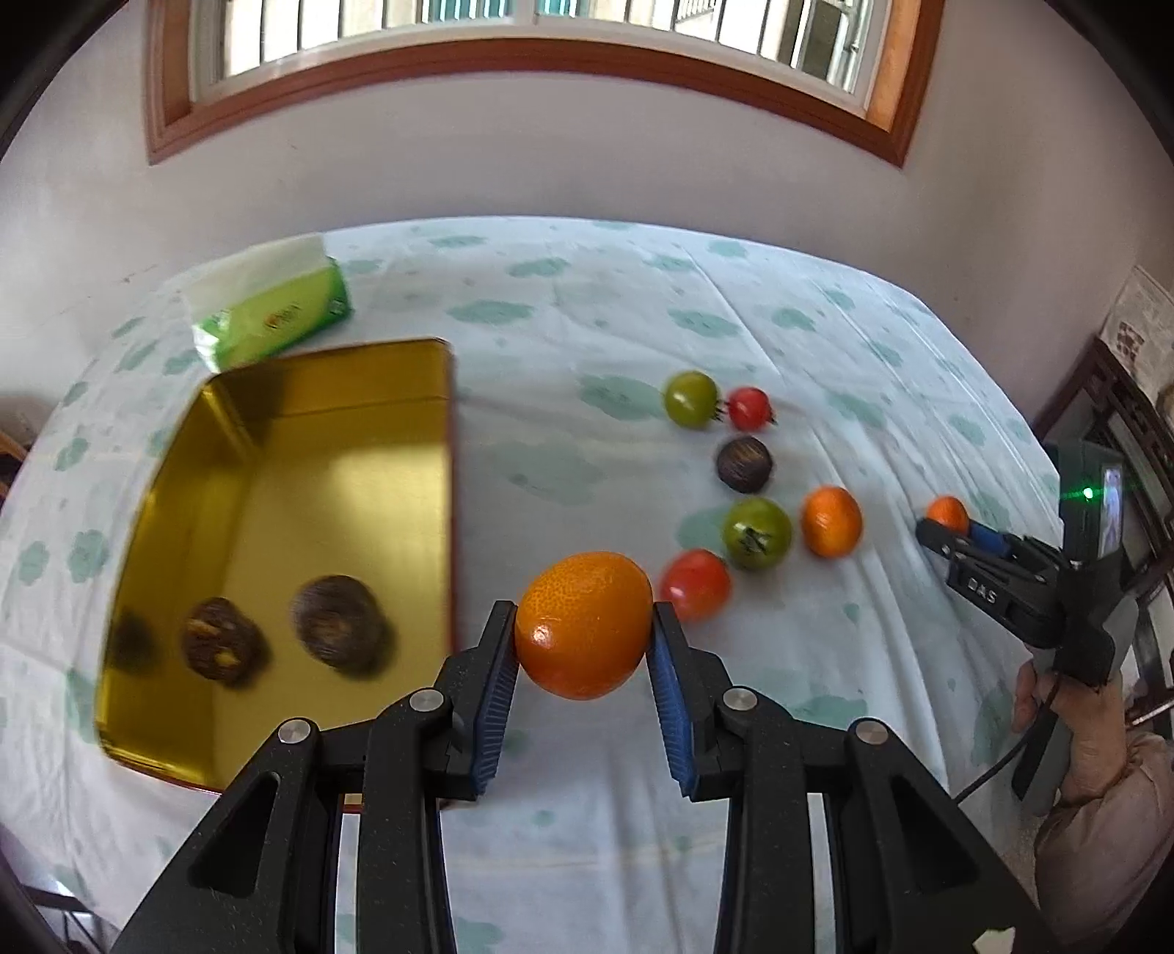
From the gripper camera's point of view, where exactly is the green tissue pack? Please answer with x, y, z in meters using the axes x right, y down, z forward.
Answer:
(-0.248, -0.158, 0.264)
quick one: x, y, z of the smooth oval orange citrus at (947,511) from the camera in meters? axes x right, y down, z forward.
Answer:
(0.250, 0.009, 0.238)
